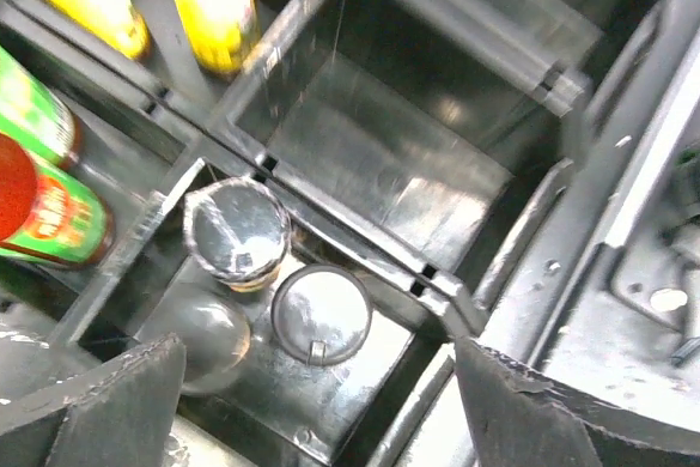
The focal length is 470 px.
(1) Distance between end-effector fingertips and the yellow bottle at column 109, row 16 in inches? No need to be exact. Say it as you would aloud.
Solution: Nine inches.
